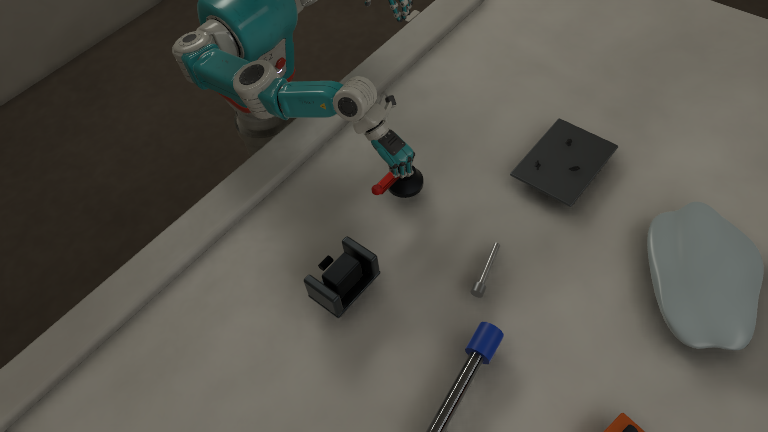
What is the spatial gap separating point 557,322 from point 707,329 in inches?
8.61

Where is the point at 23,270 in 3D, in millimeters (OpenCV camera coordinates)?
(-1190, 180, 2051)

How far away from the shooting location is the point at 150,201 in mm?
2183

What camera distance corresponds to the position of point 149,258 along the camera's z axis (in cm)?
113.2

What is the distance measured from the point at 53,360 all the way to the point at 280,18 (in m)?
0.779

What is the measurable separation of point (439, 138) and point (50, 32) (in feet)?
6.743

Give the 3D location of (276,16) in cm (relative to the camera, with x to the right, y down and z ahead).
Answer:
(-22.2, -41.3, 128.5)

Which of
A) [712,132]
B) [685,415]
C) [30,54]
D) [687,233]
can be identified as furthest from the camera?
[30,54]

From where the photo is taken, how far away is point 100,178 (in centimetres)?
226.6

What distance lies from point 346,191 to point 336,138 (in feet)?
0.476

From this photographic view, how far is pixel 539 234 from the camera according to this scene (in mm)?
1119

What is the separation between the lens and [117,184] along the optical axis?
2242mm

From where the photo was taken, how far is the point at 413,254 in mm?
1115

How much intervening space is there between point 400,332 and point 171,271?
0.428 meters

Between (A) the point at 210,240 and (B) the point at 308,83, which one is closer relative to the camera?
(B) the point at 308,83

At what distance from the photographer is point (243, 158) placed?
2.268m

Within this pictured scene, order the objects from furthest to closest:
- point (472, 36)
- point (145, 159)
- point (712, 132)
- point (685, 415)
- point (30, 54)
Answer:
point (30, 54) → point (145, 159) → point (472, 36) → point (712, 132) → point (685, 415)

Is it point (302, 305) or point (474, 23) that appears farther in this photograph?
point (474, 23)

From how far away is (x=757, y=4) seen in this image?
254.5cm

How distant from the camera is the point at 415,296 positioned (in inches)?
41.93

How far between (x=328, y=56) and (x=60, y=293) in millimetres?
1345

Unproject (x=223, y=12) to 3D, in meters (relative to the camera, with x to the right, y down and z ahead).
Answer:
(-0.319, -0.405, 1.235)

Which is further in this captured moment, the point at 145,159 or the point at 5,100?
the point at 5,100
